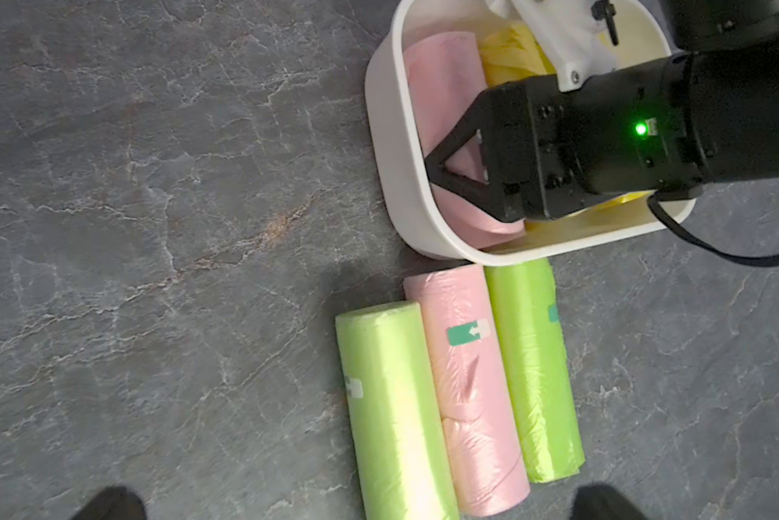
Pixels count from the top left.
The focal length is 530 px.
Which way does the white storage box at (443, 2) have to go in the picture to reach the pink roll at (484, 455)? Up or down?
down
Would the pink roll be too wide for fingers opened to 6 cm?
no
